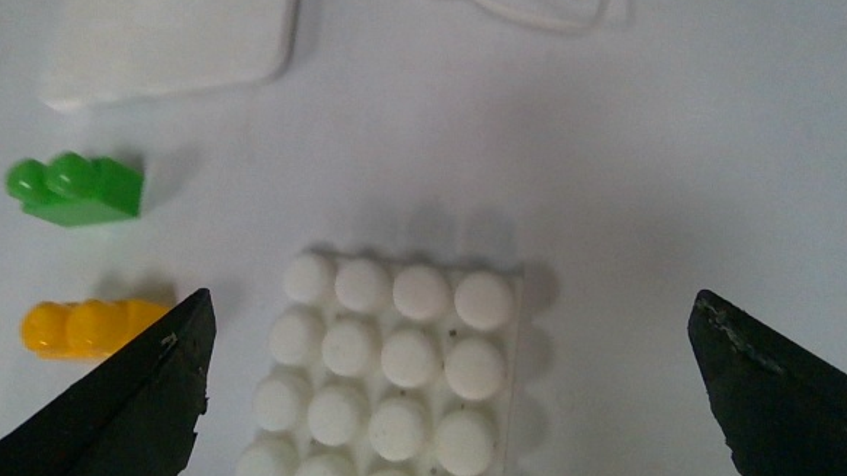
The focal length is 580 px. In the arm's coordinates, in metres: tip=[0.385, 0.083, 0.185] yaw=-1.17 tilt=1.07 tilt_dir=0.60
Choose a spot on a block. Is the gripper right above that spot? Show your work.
Block: at (69, 192)
Spot straight below the gripper: (550, 426)
Error right in the picture ≈ -0.267 m
Error up in the picture ≈ 0.131 m
Picture right, in the arm's axes = (cos(yaw), sin(yaw)) = (cos(-1.17), sin(-1.17)) = (0.390, -0.921)
Picture up, in the arm's axes = (-sin(yaw), cos(yaw)) = (0.921, 0.390)
Move = error right × picture right + error up × picture up = -0.267 × (0.390, -0.921) + 0.131 × (0.921, 0.390) = (0.017, 0.297) m
Target = tip + move = (0.385, 0.083) + (0.017, 0.297) = (0.402, 0.380) m
Distance to move = √(0.017² + 0.297²) = 0.297 m
Lined up (within 0.02 m)? 0.297 ≥ 0.02, so no
